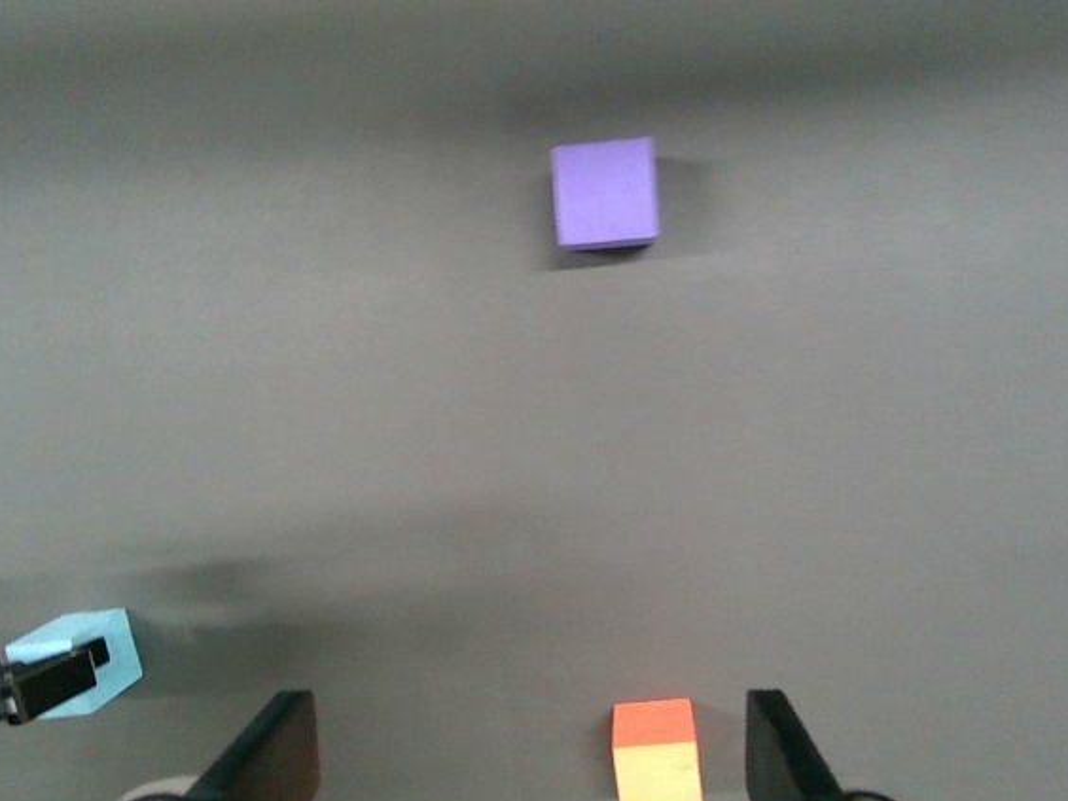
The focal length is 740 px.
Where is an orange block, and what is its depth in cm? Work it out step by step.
Location: (656, 760)
Endpoints: (612, 765), (700, 757)
Size in the image = √((700 − 612)² + (765 − 757)²) = 88 px
Real size ≈ 6.5 cm
Distance from the camera = focal length × real size / size in the image = 740 × 6.5 / 88 = 54.7 cm
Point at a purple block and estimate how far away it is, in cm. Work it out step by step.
Location: (603, 190)
Endpoints: (602, 143), (609, 249)
Size in the image = √((609 − 602)² + (249 − 143)²) = 106 px
Real size ≈ 6.4 cm
Distance from the camera = focal length × real size / size in the image = 740 × 6.4 / 106 = 44.7 cm
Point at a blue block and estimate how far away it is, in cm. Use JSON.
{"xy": [118, 652], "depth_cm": 59.0}
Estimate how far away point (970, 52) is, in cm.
47.8
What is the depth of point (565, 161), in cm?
45.8
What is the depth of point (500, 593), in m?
0.581
